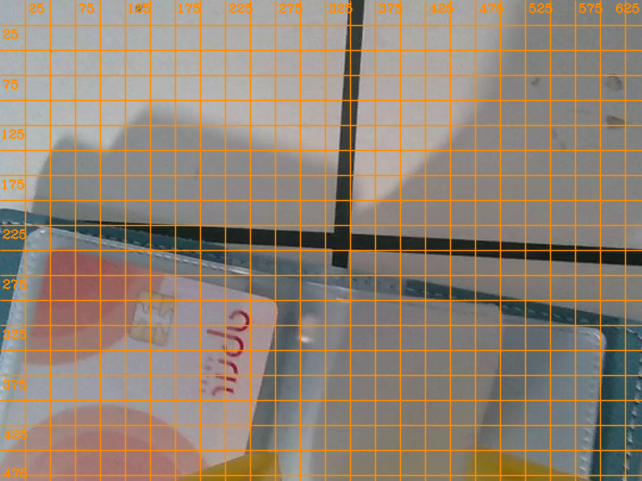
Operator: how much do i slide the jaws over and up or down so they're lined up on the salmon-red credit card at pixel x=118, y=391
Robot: left 5.6 cm, up 0.3 cm
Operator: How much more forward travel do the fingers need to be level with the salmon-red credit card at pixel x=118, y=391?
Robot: roughly 2.2 cm
